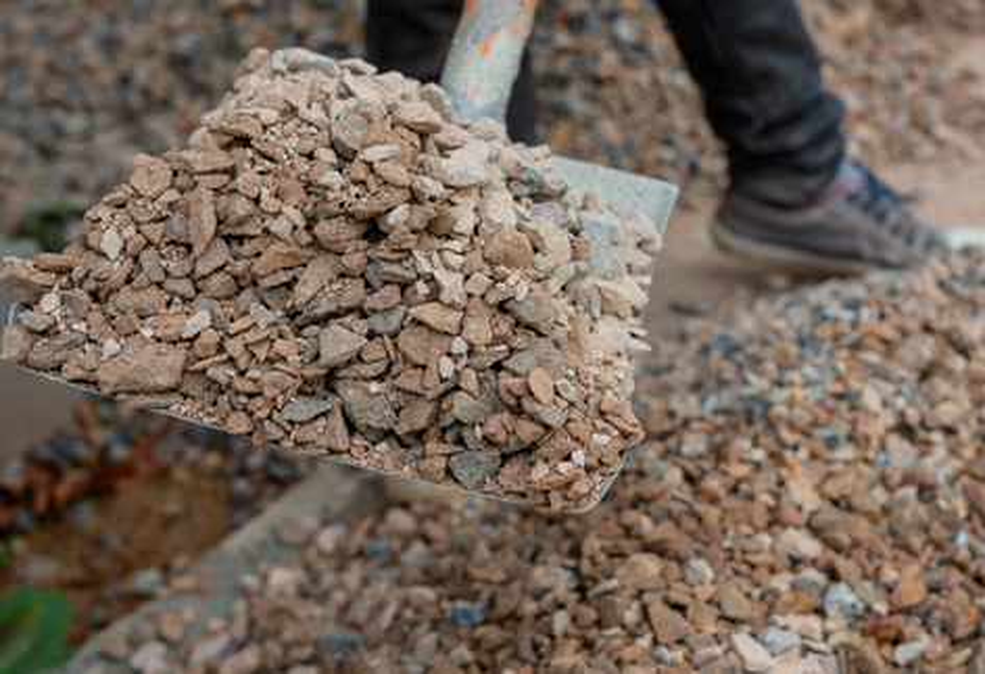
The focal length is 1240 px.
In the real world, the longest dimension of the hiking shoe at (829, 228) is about 0.9 feet.
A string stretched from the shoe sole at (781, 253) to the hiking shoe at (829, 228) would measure 0.2 feet.
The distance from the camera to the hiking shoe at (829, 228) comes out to 4.7 feet.
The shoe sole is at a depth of 4.8 feet.
